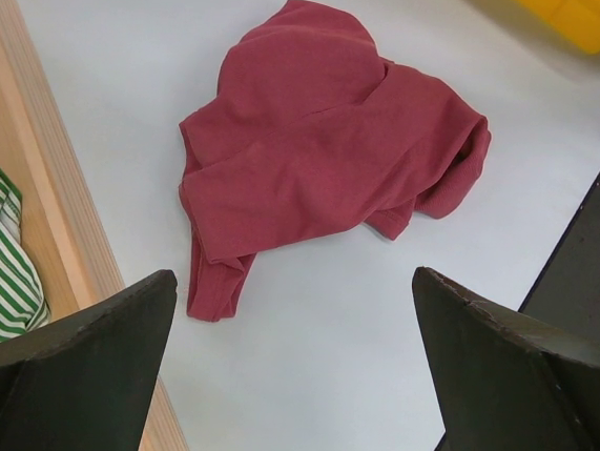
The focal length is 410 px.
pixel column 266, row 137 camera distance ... 31.3 centimeters
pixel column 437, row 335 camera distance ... 12.4 centimeters
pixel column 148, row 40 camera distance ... 39.9 centimeters
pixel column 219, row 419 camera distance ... 33.6 centimeters
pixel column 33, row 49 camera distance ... 40.5 centimeters
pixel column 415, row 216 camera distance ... 34.8 centimeters
